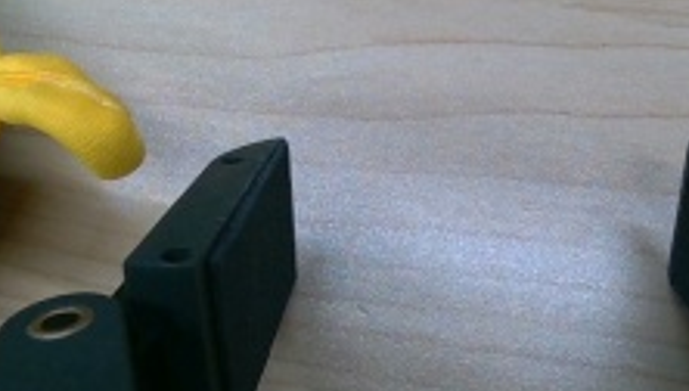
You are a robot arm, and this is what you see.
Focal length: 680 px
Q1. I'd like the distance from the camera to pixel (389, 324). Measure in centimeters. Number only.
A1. 10.6

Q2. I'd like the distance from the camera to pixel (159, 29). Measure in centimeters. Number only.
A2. 13.6

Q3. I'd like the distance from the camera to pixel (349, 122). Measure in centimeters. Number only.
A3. 12.2

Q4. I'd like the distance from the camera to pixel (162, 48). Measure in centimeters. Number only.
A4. 13.3

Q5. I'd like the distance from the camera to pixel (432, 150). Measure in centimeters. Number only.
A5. 11.8

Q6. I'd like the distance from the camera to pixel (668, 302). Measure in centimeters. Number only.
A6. 10.2

